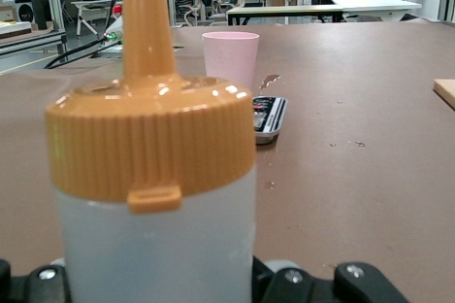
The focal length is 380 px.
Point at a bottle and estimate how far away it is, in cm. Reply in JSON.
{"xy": [152, 147], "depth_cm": 7.1}
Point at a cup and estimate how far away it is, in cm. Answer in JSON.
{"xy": [230, 51], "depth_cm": 47.6}
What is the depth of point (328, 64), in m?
0.856
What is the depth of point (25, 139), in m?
0.504
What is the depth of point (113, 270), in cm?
7.7
